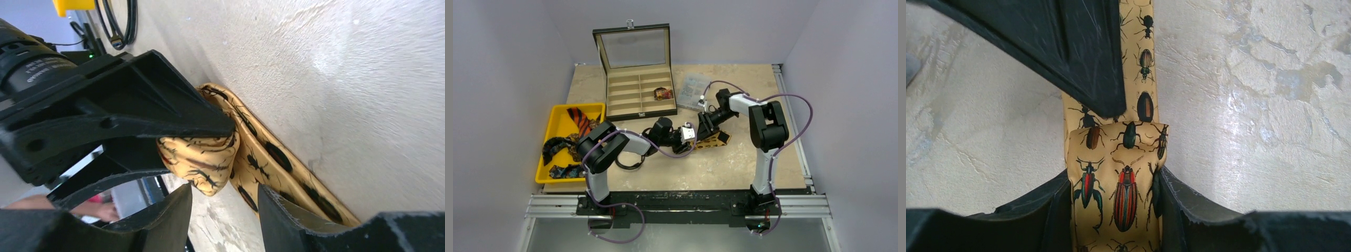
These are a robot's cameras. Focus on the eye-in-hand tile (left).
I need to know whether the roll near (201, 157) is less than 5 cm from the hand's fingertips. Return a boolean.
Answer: True
